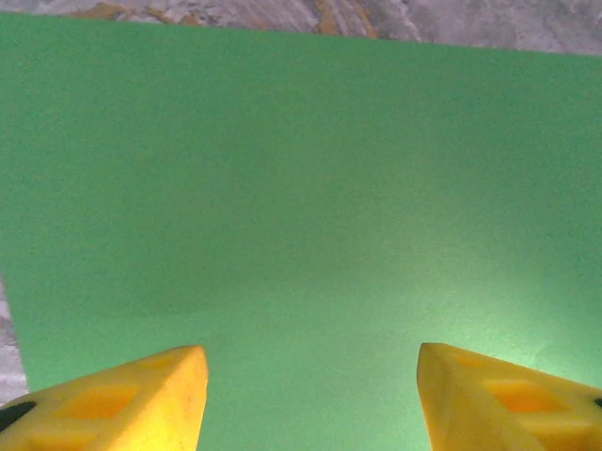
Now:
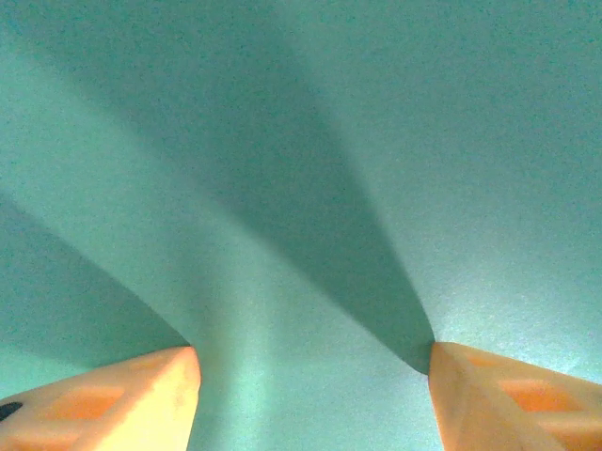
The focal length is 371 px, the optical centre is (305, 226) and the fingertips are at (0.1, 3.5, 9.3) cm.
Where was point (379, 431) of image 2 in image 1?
[374, 424]
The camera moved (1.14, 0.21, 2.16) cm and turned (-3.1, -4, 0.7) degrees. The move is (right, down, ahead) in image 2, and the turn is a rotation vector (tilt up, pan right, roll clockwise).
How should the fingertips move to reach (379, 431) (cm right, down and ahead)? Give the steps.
Match in image 1: (374, 424)
Lens distortion: small
With the camera's turn undone = (374, 424) rotated by (3.1, 4, -0.7) degrees = (401, 401)
Parallax in y = 401 - 431 = -30 px
Pixels from centre = 401 - 226 = 175 px
Depth = (focal length * move down - pixels from centre * move ahead) / parallax = (371 * 0.21 - 175 * 2.16) / (-30) = (77.91 - 378) / (-30) = -300.09 / (-30) = 10.0 cm
Right of the camera = (x - centre x) * depth / focal length = (379 - 305) * 10.0 / 371 = 2.0 cm
Down from the camera = (y - centre y) * depth / focal length = (431 - 226) * 10.0 / 371 = 5.5 cm
From the fingertips = (right, down, depth) - fingertips = (2.0, 5.5, 10.0) - (0.1, 3.5, 9.3) = (1.9, 2.0, 0.7) cm
Between the fingers? no
